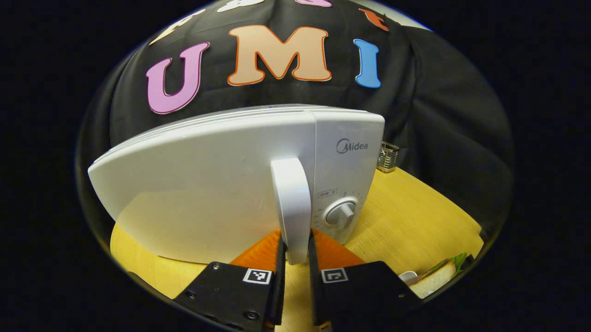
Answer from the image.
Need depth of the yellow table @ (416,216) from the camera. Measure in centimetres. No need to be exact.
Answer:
25 centimeters
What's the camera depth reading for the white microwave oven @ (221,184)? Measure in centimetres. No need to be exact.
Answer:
9 centimeters
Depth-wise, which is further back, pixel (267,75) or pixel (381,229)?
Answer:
pixel (267,75)
